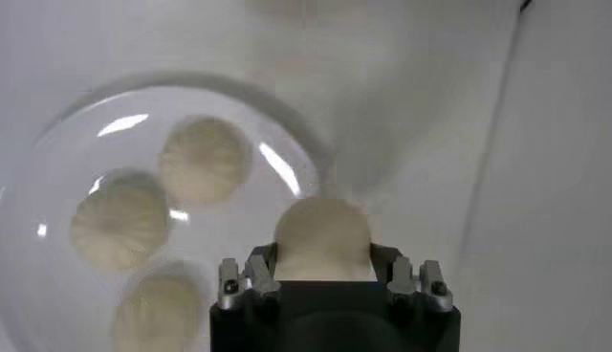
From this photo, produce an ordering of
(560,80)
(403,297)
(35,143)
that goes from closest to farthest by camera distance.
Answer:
(403,297)
(35,143)
(560,80)

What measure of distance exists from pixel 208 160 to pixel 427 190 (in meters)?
0.29

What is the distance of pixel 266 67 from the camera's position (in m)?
0.37

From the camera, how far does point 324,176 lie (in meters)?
0.40

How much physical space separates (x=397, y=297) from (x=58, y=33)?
16.02 inches

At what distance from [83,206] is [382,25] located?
16.23 inches

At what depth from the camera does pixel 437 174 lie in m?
0.43

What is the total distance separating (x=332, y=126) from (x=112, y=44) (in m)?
0.26

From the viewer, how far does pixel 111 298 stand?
1.116ft

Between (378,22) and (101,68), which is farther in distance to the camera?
(378,22)

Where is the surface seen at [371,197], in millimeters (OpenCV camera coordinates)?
(82, 27, 414)

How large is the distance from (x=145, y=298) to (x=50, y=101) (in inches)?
9.17

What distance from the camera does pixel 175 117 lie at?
13.22 inches

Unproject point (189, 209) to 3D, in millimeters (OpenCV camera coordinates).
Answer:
(-137, 36, 358)

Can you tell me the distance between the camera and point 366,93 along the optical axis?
1.326ft

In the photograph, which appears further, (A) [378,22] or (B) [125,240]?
(A) [378,22]

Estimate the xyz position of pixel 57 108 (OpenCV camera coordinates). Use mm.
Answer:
(-265, -72, 327)

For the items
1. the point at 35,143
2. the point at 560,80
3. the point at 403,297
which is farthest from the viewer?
the point at 560,80

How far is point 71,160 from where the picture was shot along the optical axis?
319 millimetres

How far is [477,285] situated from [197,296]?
32.1 centimetres

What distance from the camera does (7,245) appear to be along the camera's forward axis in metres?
0.31

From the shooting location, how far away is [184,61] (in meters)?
0.35
